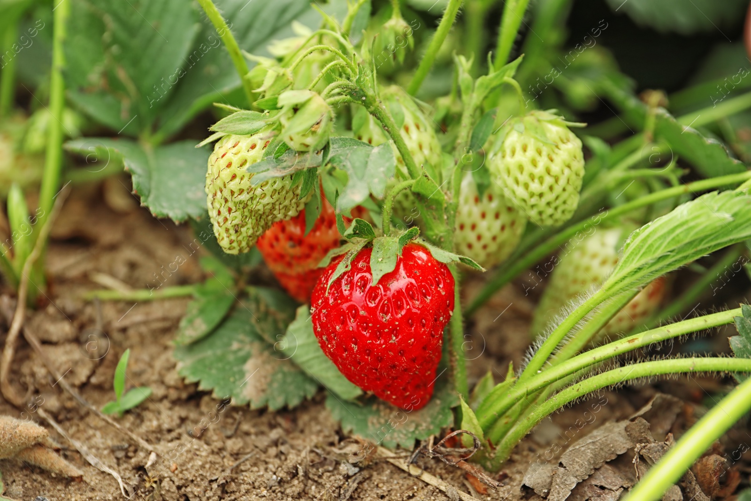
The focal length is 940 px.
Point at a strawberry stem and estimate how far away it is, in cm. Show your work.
Location: (390, 204)
Opposite edges: (383, 234), (402, 181)
Span in the image = √((402 − 383)² + (234 − 181)²) = 56 px
Real span ≈ 1.3 cm
Depth = focal length × real span / span in the image = 940 × 1.3 / 56 = 21.8 cm
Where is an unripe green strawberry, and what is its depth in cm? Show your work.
Location: (589, 277)
Opposite edges: (551, 279), (664, 288)
Span in the image = √((664 − 551)² + (288 − 279)²) = 113 px
Real span ≈ 3.2 cm
Depth = focal length × real span / span in the image = 940 × 3.2 / 113 = 26.6 cm
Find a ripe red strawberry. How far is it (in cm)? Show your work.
Location: (386, 324)
Opposite edges: (371, 249), (394, 404)
Span in the image = √((394 − 371)² + (404 − 249)²) = 157 px
Real span ≈ 3.7 cm
Depth = focal length × real span / span in the image = 940 × 3.7 / 157 = 22.2 cm
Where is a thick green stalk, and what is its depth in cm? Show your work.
Location: (595, 358)
Opposite edges: (478, 407), (739, 308)
Span in the image = √((739 − 478)² + (407 − 308)²) = 279 px
Real span ≈ 6.5 cm
Depth = focal length × real span / span in the image = 940 × 6.5 / 279 = 21.9 cm
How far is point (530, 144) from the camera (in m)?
0.233
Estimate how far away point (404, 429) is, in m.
0.244
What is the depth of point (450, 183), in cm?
23.3
